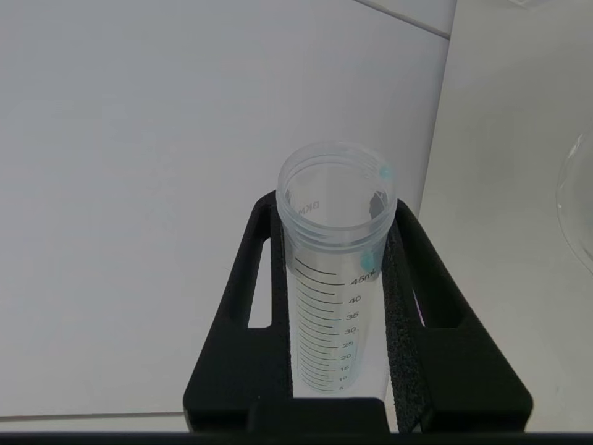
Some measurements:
1. Given 0.9 meters, is pixel (453, 196) nearer the camera than that? (Y/N)
Y
2. please estimate depth for the emptied graduated tube at (336, 259)
It's about 0.110 meters away.
3. Estimate depth: pixel (501, 108).
It's roughly 0.354 meters from the lens.
4. Distance from camera to pixel (118, 404): does it exceed 0.1 meters? (Y/N)
Y
5. Can you tell how far pixel (575, 88) is from the camera?
It's 0.293 meters away.
6. In terms of depth, which comes first from the camera: pixel (0, 202) or pixel (359, 52)?
It looks like pixel (0, 202) is nearer.
